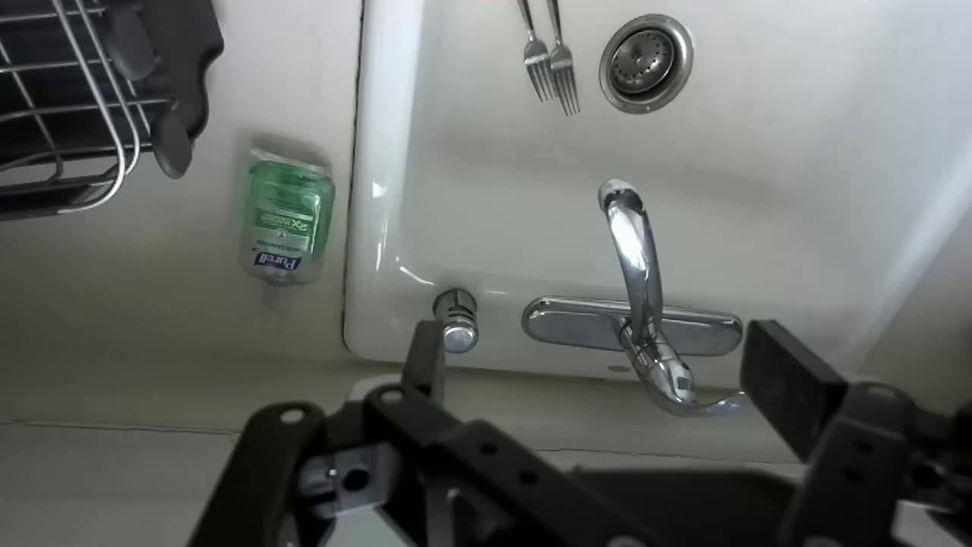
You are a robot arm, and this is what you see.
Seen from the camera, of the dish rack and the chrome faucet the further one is the chrome faucet.
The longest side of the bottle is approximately 4.5 in.
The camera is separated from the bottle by 18.3 in.
